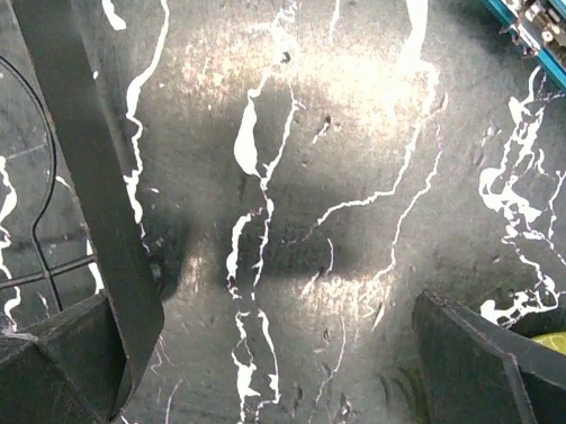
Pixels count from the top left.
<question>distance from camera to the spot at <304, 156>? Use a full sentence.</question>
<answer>The distance between the lens and the spot at <304, 156> is 0.190 m.</answer>
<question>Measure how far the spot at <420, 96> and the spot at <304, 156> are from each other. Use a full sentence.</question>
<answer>The 3D distance between the spot at <420, 96> and the spot at <304, 156> comes to 0.050 m.</answer>
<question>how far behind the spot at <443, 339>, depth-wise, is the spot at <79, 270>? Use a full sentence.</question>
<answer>Relative to the camera, the spot at <79, 270> is deeper than the spot at <443, 339> by 0.076 m.</answer>
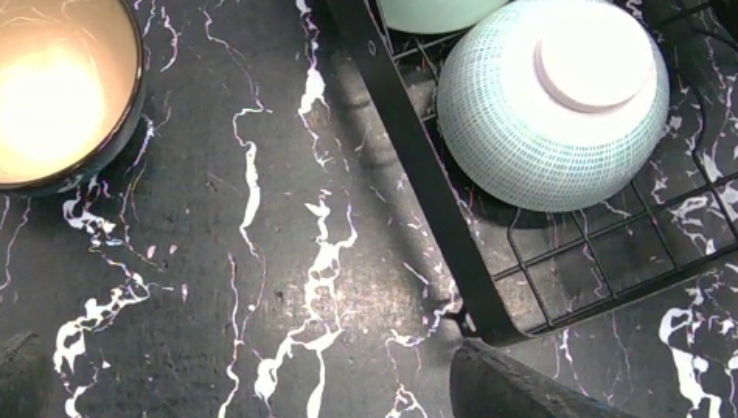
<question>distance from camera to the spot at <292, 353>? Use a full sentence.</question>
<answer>The distance between the lens and the spot at <292, 353> is 0.347 m.</answer>
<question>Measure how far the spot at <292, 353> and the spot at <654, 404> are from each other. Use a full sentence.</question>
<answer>The 3D distance between the spot at <292, 353> and the spot at <654, 404> comes to 0.189 m.</answer>
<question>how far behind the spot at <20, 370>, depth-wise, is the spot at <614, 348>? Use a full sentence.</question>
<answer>Relative to the camera, the spot at <614, 348> is deeper than the spot at <20, 370> by 0.251 m.</answer>
